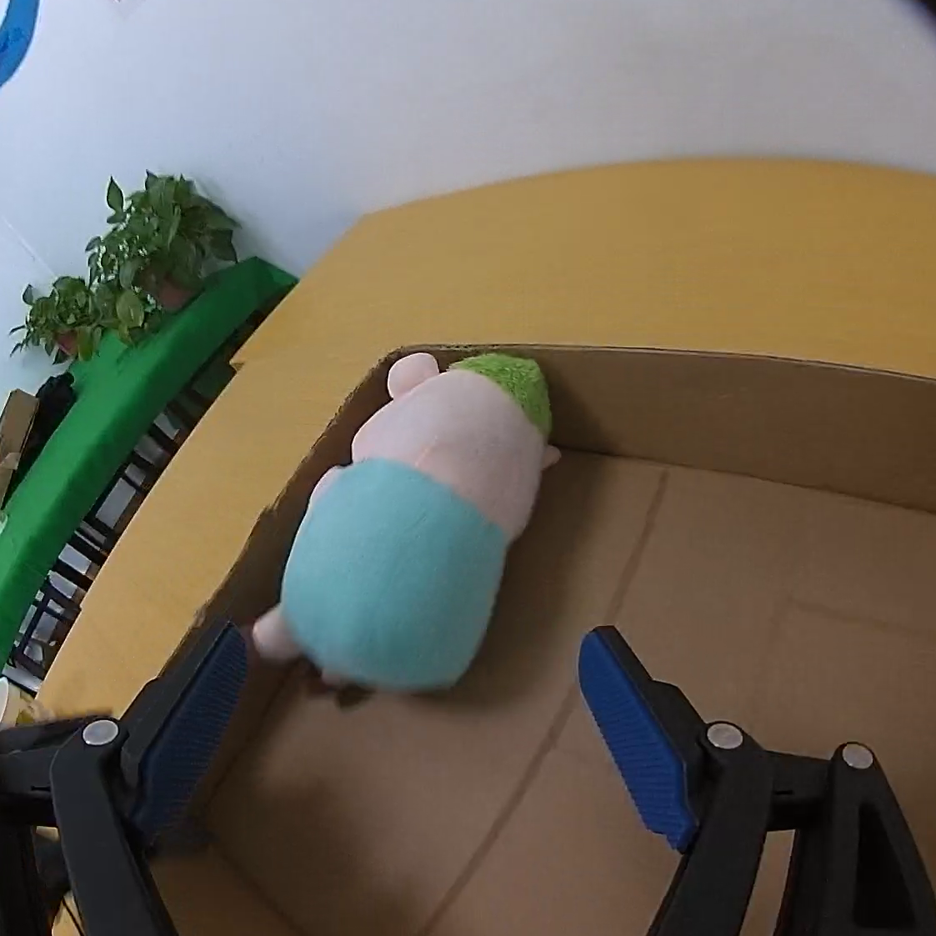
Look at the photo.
Quick question, how long is the plush pig? A rough figure will do.
176 millimetres.
Looking at this photo, what's the depth of the plush pig? A rough figure will do.
Estimated at 224 millimetres.
the plush pig, width
A rough figure will do.
Around 96 millimetres, I'd say.
From this vantage point, how far off is the cardboard box located at (20, 411)? A rough figure will do.
1050 millimetres from the camera.
